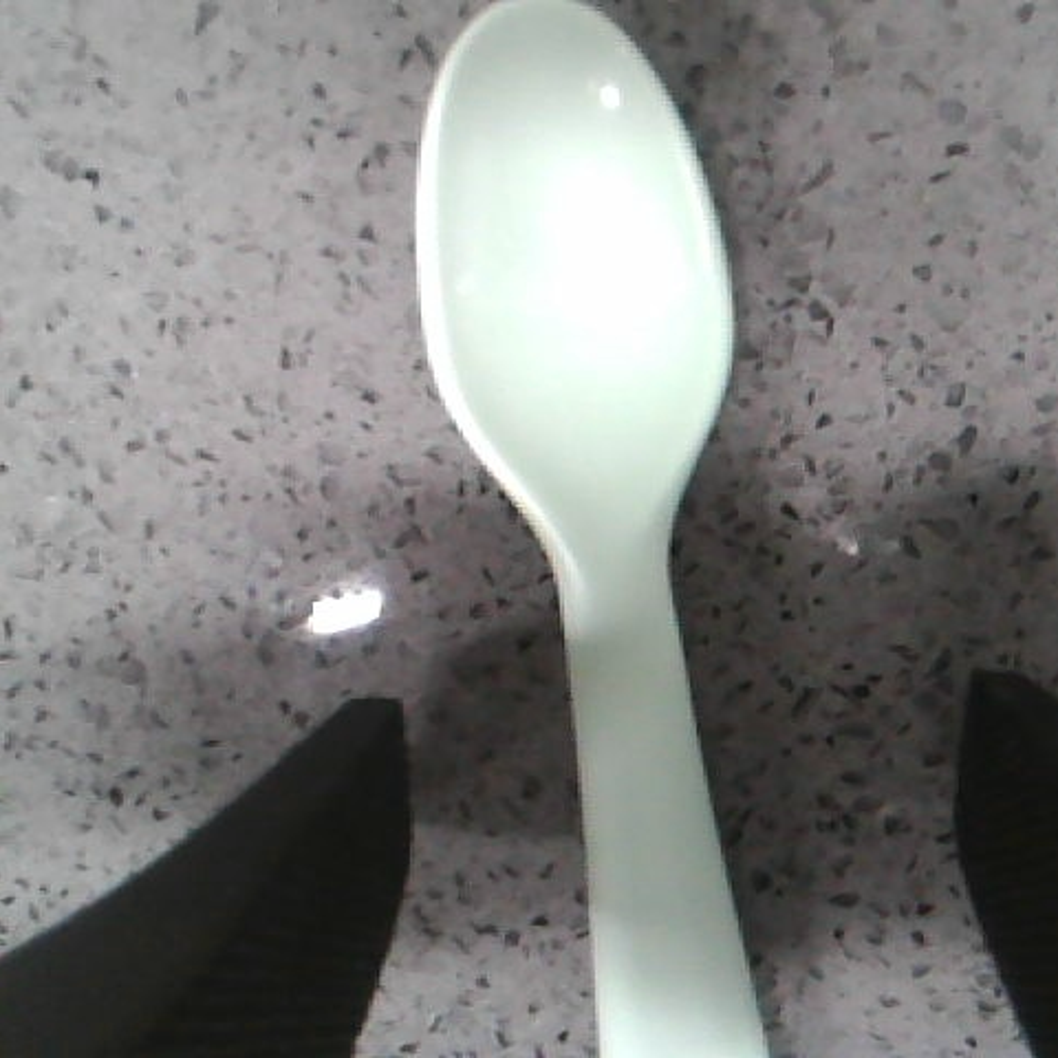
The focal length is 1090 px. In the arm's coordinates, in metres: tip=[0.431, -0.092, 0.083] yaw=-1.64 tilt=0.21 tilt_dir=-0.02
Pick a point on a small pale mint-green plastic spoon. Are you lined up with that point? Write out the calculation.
Small pale mint-green plastic spoon: at (583, 329)
Where the gripper would land: (681, 755)
Gap right in the picture ≈ -0.010 m
Gap up in the picture ≈ 0.046 m
Picture right, in the arm's axes = (cos(yaw), sin(yaw)) = (cos(-1.64), sin(-1.64)) = (-0.069, -0.998)
Picture up, in the arm's axes = (-sin(yaw), cos(yaw)) = (0.998, -0.069)
Move = gap right × picture right + gap up × picture up = -0.010 × (-0.069, -0.998) + 0.046 × (0.998, -0.069) = (0.047, 0.007) m
Goal = tip + move = (0.431, -0.092) + (0.047, 0.007) = (0.478, -0.085) m
Length of the move = √(0.047² + 0.007²) = 0.048 m
Lined up (within 0.02 m)? 0.048 ≥ 0.02, so no
